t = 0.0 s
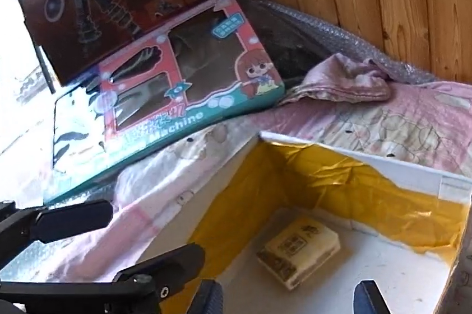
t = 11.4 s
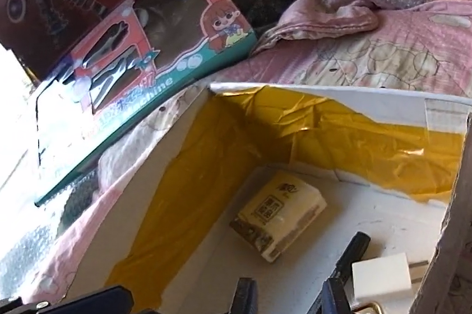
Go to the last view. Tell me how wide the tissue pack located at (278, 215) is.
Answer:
About 74mm.
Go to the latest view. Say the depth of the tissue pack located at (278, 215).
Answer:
About 301mm.
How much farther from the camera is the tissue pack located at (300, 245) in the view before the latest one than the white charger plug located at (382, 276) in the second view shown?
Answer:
121mm.
